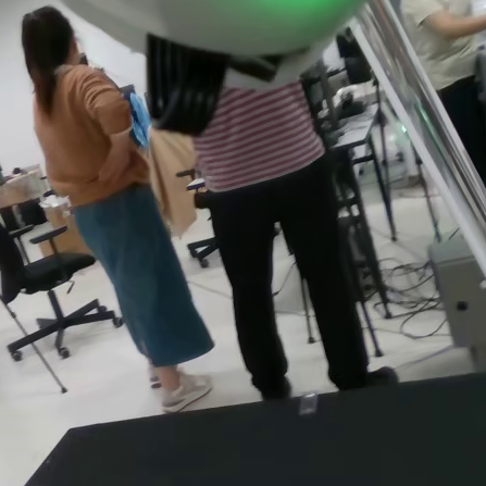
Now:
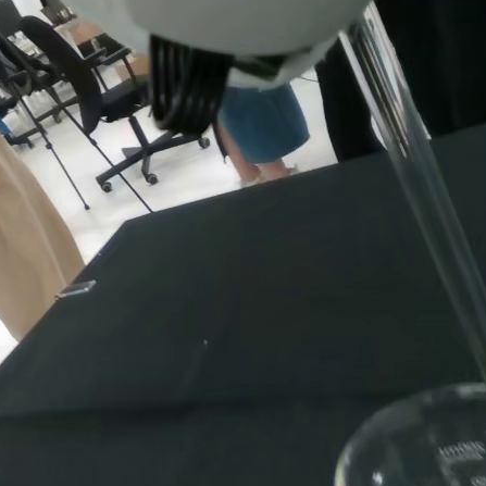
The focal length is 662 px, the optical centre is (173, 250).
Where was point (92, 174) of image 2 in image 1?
[4, 341]
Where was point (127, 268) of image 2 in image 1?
[76, 477]
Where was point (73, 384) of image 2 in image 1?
out of view
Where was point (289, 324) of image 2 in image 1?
out of view
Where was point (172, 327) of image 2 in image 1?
out of view
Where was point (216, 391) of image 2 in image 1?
out of view
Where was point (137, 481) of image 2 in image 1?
out of view
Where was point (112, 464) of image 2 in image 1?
out of view
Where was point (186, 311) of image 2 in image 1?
out of view
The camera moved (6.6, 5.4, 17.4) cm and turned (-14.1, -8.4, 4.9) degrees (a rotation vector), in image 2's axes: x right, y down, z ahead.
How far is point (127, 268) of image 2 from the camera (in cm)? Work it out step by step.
Match in image 1: (76, 477)
Lens distortion: small
Without the rotation = (76, 477) rotated by (14.1, 8.4, -4.9) degrees = (188, 308)
Parallax in x = 188 - 127 = 61 px
Pixels from centre = 188 - 173 = 15 px
Depth = (focal length * move right - pixels from centre * move ahead) / parallax = (662 * 6.6 - 15 * 17.4) / 61 = (4369.2 - 261) / 61 = 4108.2 / 61 = 67.3 cm
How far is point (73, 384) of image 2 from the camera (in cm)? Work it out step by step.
Match in image 1: out of view, so can't triangulate
Depth ≈ 51.8 cm
